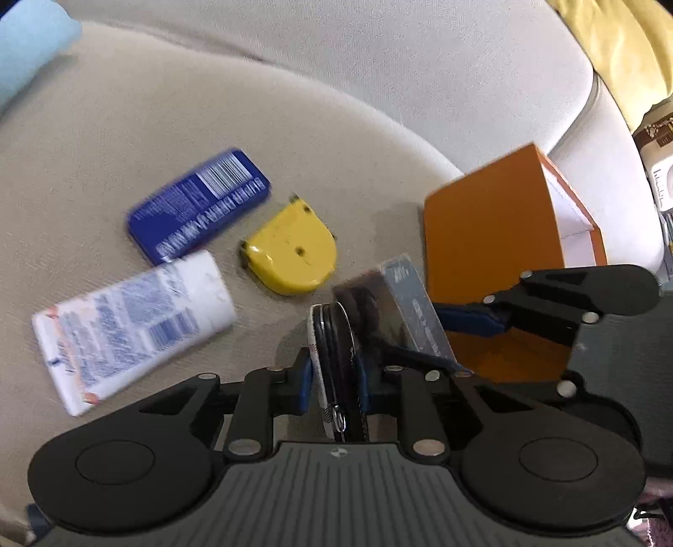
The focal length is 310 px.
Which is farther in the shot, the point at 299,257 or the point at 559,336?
the point at 299,257

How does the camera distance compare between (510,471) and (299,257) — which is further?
(299,257)

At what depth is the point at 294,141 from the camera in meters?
0.237

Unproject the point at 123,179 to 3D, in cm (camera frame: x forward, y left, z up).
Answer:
(16.1, 13.8, 6.9)

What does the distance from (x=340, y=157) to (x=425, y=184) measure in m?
0.100

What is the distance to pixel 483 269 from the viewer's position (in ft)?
0.681

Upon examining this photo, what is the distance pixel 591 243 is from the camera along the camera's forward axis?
28.4cm

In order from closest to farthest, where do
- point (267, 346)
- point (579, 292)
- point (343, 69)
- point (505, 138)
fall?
1. point (579, 292)
2. point (267, 346)
3. point (343, 69)
4. point (505, 138)

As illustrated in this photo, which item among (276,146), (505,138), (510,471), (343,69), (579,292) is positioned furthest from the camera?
(505,138)

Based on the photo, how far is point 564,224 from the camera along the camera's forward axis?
0.290 metres

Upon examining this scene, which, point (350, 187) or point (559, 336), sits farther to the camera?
point (350, 187)

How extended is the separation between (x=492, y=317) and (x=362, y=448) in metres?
0.113

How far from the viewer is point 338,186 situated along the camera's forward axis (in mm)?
245

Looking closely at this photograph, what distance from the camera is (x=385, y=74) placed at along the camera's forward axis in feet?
0.965

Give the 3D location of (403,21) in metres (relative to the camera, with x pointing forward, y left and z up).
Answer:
(0.243, -0.071, 0.282)

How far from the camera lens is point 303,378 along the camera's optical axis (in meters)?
0.105

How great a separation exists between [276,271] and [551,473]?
6.46 inches

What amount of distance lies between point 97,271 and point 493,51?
0.440 metres

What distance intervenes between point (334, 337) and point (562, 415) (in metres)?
0.091

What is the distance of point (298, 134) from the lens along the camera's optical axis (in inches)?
9.48

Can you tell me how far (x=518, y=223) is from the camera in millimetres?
187

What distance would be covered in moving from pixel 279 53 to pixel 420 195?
0.218m

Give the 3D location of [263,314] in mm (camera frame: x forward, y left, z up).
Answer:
(186, 45, -17)
